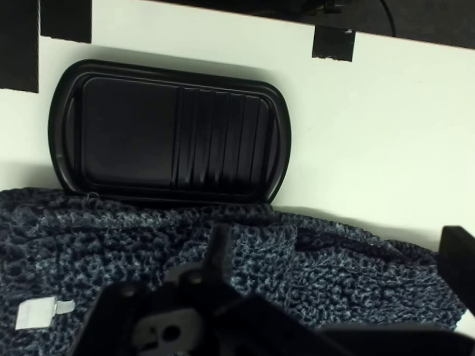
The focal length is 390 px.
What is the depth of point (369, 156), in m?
0.498
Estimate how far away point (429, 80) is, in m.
0.483
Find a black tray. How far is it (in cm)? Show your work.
Location: (131, 136)
Opposite edges: (48, 122), (289, 153)
Span in the image = sqrt((289 - 48)^2 + (153 - 122)^2) = 243 px
Physical span: about 26.5 cm
Depth = focal length * physical span / span in the image = 390 * 26.5 / 243 = 42.5 cm
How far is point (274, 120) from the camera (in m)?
0.448
